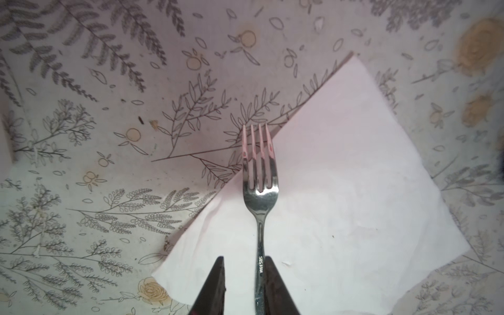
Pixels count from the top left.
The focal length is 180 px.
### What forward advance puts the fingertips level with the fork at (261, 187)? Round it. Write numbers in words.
Three centimetres

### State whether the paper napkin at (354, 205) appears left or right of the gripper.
Right

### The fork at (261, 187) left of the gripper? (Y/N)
N

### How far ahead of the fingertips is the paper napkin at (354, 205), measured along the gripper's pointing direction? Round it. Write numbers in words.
Five centimetres

